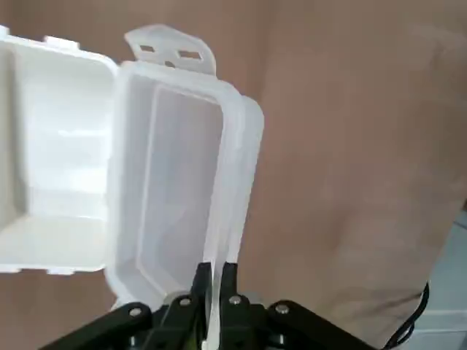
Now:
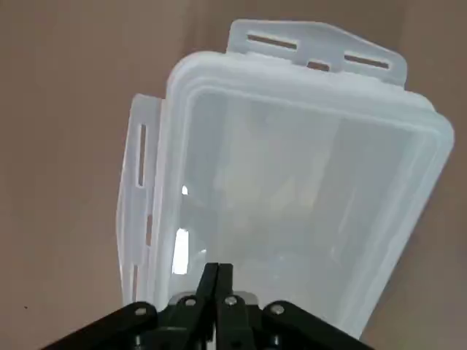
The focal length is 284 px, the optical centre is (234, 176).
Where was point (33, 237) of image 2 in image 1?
out of view
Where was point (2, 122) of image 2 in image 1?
out of view
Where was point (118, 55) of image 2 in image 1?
out of view
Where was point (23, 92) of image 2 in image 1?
out of view
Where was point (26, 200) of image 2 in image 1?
out of view
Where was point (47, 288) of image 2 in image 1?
out of view
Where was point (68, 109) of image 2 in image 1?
out of view
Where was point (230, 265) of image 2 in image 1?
on the gripper
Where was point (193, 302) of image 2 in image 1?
on the gripper
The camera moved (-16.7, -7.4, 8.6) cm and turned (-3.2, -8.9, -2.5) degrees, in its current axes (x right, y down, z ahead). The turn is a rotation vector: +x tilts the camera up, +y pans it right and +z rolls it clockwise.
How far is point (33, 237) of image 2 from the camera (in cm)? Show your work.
Match in image 1: out of view, so can't triangulate
Depth by eye ≈ 30.8 cm
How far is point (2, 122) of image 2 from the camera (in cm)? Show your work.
Match in image 1: out of view, so can't triangulate
Depth by eye ≈ 26.1 cm
